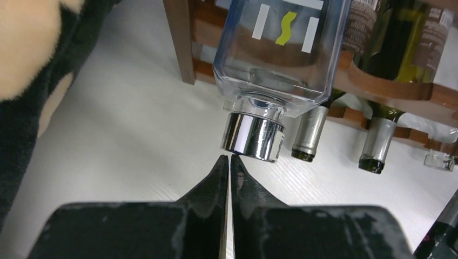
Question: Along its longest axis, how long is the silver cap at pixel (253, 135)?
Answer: 3.2 centimeters.

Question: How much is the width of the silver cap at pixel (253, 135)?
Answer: Probably around 2.1 centimeters.

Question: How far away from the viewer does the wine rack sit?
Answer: I'd estimate 17.8 centimeters.

